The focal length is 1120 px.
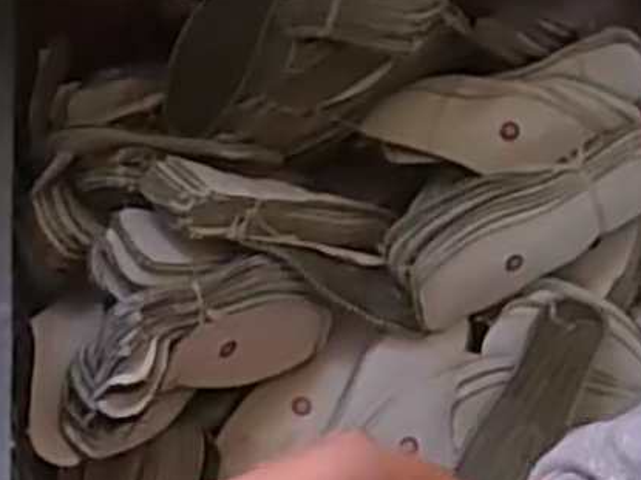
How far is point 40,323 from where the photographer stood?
2.546ft

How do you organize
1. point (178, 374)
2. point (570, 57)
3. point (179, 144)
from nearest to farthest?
point (178, 374) → point (179, 144) → point (570, 57)

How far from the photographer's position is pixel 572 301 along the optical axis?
2.938 feet

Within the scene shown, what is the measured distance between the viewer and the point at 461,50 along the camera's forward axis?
3.290 ft

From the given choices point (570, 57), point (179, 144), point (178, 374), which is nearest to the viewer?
point (178, 374)

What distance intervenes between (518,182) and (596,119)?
4.14 inches

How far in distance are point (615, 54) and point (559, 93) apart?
0.054m

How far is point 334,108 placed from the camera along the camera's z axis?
98.8cm

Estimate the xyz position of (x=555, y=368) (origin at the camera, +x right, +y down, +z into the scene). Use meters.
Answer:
(0.179, 0.098, 0.861)

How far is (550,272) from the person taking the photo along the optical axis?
90.9 cm

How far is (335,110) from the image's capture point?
98.7 centimetres

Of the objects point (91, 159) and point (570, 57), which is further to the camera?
point (570, 57)

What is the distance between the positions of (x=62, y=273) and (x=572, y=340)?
0.391 m

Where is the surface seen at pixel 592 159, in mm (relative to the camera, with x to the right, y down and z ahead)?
(213, -63, 897)

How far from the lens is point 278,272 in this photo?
81.8 centimetres

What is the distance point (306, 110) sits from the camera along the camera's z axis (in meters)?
0.981

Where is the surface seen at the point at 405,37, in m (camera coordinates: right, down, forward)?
(0.070, -0.168, 0.948)

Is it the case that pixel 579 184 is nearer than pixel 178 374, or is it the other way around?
pixel 178 374

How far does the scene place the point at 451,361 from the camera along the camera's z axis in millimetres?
867

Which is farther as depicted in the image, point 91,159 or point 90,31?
point 90,31

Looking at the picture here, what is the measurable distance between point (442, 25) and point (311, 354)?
349mm

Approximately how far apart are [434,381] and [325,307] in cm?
10.1

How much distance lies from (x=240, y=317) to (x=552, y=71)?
1.166ft
